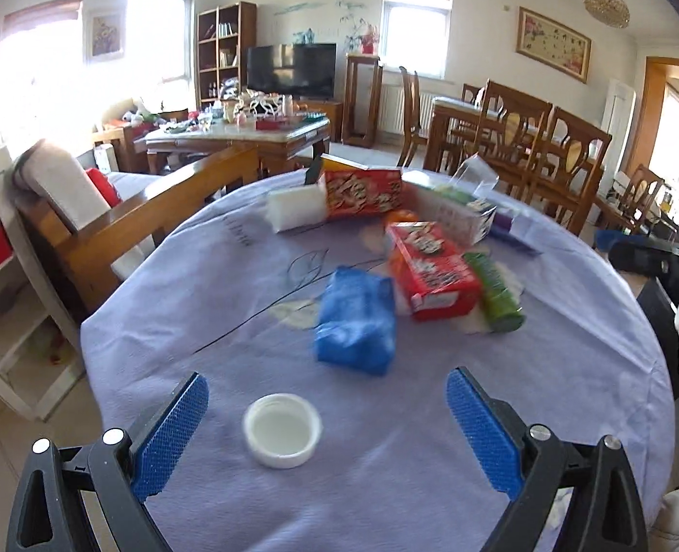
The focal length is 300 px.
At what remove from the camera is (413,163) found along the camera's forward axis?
2.678 metres

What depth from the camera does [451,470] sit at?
12.9 centimetres

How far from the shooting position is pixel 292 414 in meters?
0.151

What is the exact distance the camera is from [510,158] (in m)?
1.630

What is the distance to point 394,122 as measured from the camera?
319.5 cm

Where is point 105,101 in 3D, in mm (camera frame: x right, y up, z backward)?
(-2532, 1989, -2108)

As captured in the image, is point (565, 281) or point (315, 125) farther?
point (315, 125)

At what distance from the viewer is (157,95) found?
2805mm

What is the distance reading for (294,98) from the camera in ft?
10.508

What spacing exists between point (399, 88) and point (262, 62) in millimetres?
1760

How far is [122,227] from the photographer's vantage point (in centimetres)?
64.7

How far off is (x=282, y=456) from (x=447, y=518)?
0.302 ft

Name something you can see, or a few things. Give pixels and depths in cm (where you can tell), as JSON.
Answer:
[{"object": "white-and-blue carton", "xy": [455, 213], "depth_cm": 27.9}, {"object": "white block", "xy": [296, 207], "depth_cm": 28.7}, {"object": "green pack", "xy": [495, 291], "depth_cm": 22.1}, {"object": "blue packet", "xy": [356, 320]}, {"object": "white bottle cap", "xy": [282, 430], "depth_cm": 14.3}, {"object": "lilac tablecloth", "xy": [217, 297], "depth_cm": 21.7}]

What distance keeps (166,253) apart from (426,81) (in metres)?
3.697

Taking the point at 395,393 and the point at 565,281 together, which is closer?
the point at 395,393

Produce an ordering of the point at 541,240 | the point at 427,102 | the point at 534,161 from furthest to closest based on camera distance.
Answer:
1. the point at 427,102
2. the point at 534,161
3. the point at 541,240

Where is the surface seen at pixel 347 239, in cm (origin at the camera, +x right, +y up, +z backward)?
(0.8, 3.6, -29.4)

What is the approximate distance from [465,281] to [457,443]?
0.374 ft
